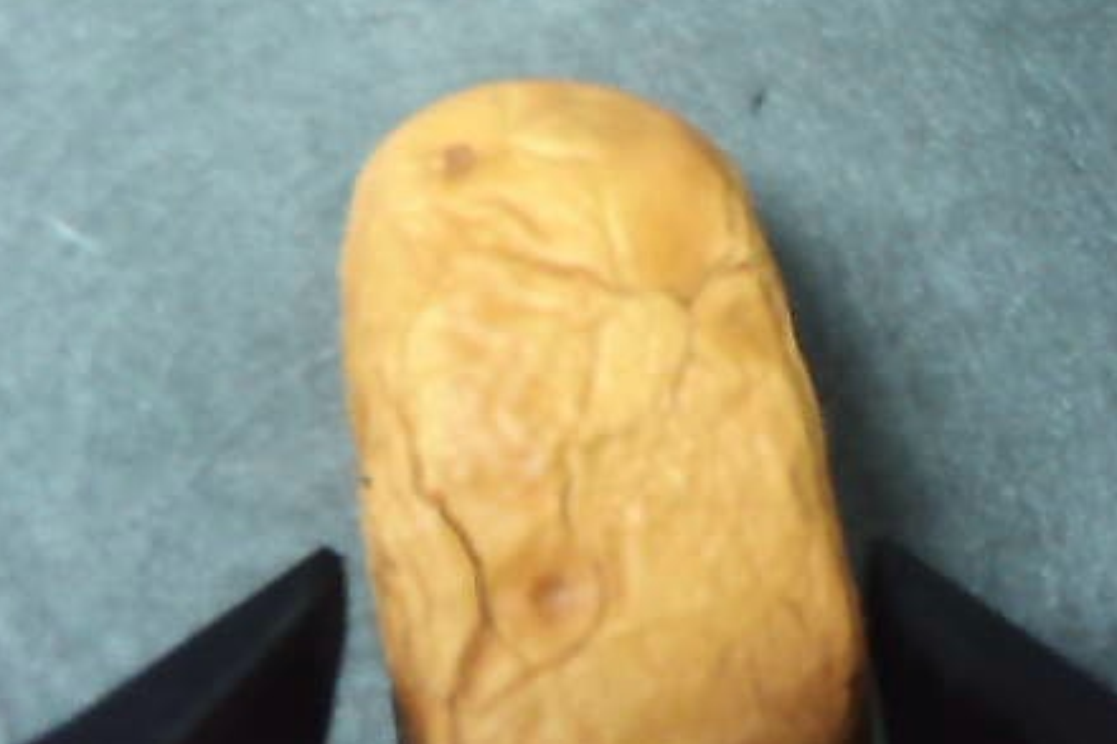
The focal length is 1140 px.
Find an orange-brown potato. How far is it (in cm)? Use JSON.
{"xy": [595, 465], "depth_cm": 10.1}
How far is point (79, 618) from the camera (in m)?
0.147
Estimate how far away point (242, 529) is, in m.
0.149
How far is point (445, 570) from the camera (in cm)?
9.9
